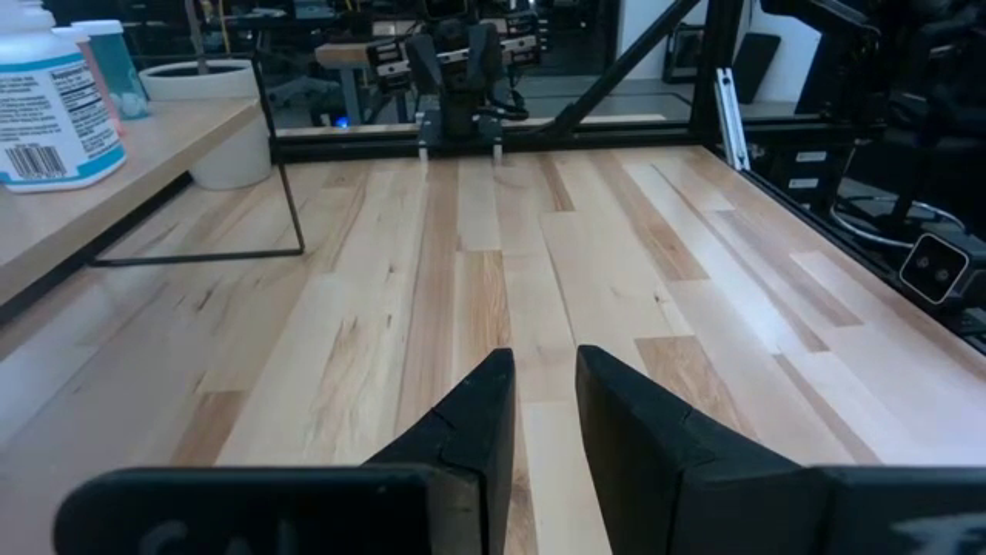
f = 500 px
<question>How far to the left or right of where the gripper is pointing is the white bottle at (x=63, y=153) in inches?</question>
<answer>Left by 8.4 in.</answer>
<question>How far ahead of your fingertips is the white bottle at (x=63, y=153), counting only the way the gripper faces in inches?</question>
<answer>5.6 in.</answer>
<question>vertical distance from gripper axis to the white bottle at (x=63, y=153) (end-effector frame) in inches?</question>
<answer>Up by 1.3 in.</answer>
